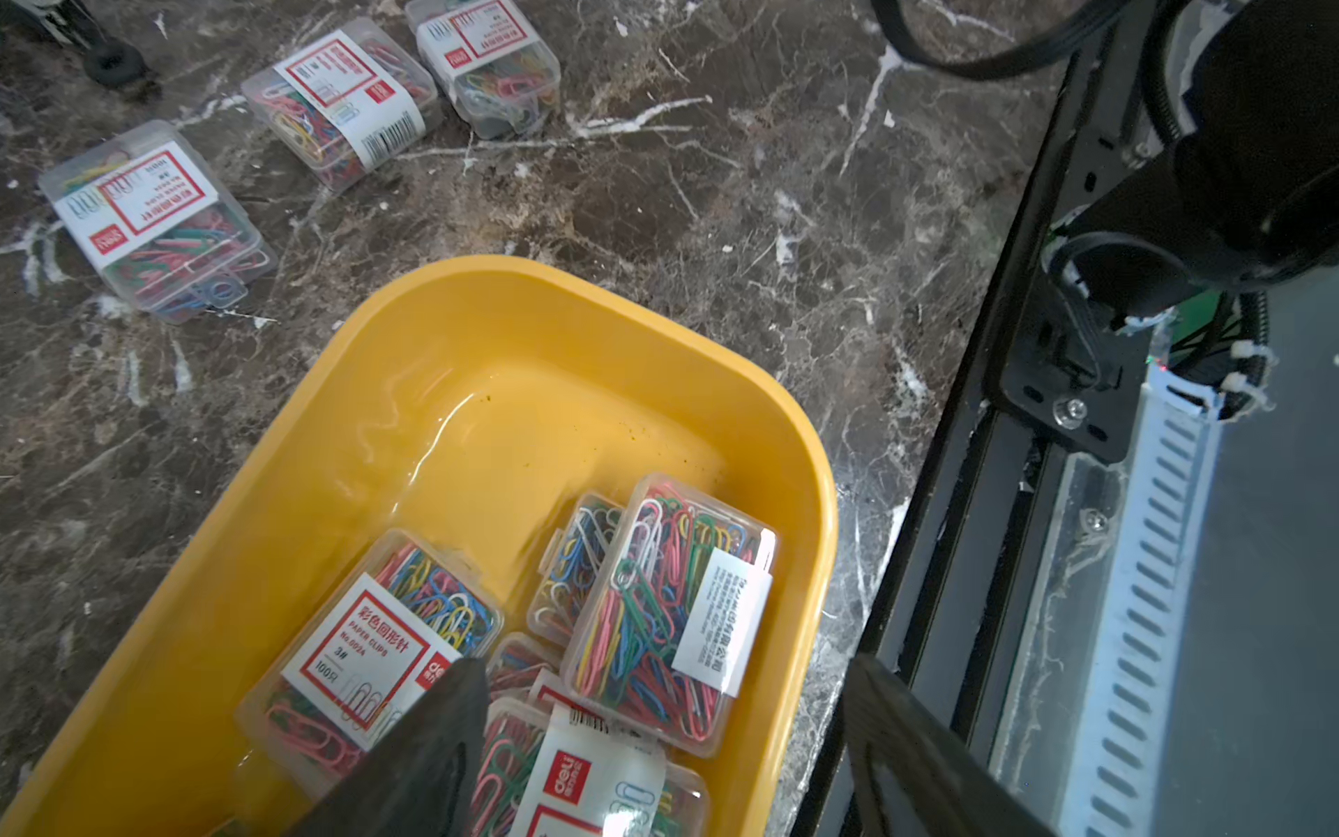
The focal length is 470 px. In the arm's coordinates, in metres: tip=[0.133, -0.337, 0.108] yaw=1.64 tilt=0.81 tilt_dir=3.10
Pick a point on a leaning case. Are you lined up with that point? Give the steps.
Leaning case: pixel (667, 609)
Going straight down, the gripper lands at: (645, 652)
Offset right in the picture ≈ 0.007 m
Offset up in the picture ≈ 0.011 m
Picture right, in the arm's axes = (cos(yaw), sin(yaw)) = (cos(1.64), sin(1.64)) = (-0.069, 0.998)
Picture up, in the arm's axes = (-sin(yaw), cos(yaw)) = (-0.998, -0.069)
Move = offset right × picture right + offset up × picture up = 0.007 × (-0.069, 0.998) + 0.011 × (-0.998, -0.069) = (-0.011, 0.006) m
Target = tip + move = (0.133, -0.337) + (-0.011, 0.006) = (0.122, -0.331) m
Length of the move = √((-0.011)² + 0.006²) = 0.013 m
Lined up (within 0.02 m)? 0.013 < 0.02, so yes
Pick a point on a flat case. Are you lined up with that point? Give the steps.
Flat case: pixel (376, 638)
Going straight down, the gripper lands at: (645, 652)
Offset right in the picture ≈ -0.087 m
Offset up in the picture ≈ 0.002 m
Picture right, in the arm's axes = (cos(yaw), sin(yaw)) = (cos(1.64), sin(1.64)) = (-0.069, 0.998)
Picture up, in the arm's axes = (-sin(yaw), cos(yaw)) = (-0.998, -0.069)
Move = offset right × picture right + offset up × picture up = -0.087 × (-0.069, 0.998) + 0.002 × (-0.998, -0.069) = (0.004, -0.087) m
Target = tip + move = (0.133, -0.337) + (0.004, -0.087) = (0.137, -0.424) m
Length of the move = √(0.004² + (-0.087)²) = 0.087 m
Lined up (within 0.02 m)? 0.087 ≥ 0.02, so no
